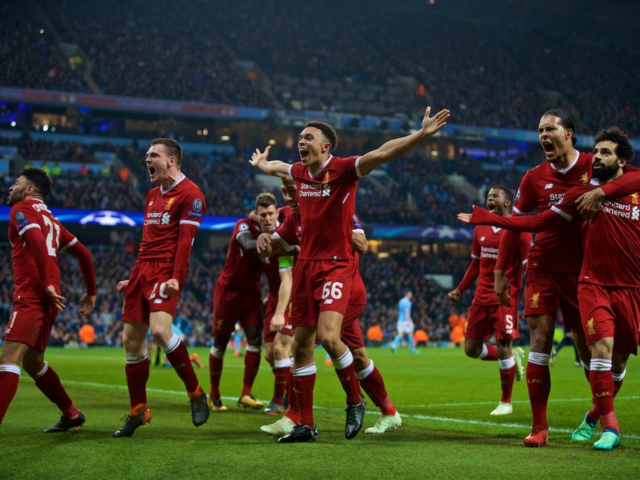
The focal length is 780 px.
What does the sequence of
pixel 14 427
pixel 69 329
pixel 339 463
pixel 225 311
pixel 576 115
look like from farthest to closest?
pixel 576 115, pixel 69 329, pixel 225 311, pixel 14 427, pixel 339 463

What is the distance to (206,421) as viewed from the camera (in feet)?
26.3

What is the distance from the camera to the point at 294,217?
7683 millimetres

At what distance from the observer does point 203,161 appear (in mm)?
43613

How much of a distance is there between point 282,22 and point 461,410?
4746cm

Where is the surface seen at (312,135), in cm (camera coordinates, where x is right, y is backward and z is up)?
(-6, -696, 93)

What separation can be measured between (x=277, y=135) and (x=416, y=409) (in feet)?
133

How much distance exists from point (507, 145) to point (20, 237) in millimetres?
48605

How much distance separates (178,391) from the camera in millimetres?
12990

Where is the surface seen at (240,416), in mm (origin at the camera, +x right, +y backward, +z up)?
(-928, -9160, -2061)

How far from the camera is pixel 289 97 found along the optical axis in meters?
48.7

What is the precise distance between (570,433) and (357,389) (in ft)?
6.90

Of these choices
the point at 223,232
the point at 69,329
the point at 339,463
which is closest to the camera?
the point at 339,463

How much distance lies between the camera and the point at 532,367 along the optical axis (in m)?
6.81

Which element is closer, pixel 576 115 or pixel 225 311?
pixel 225 311

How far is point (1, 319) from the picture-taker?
3219 cm

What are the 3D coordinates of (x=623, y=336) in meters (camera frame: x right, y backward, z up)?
(2.52, -6.47, -0.80)

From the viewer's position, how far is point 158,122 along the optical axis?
46.6m

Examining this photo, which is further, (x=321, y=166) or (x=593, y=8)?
(x=593, y=8)

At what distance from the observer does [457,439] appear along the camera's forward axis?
702 cm

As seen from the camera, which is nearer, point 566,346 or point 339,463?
point 339,463

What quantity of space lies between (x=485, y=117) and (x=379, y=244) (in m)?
12.6

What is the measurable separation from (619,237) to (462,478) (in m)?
2.64
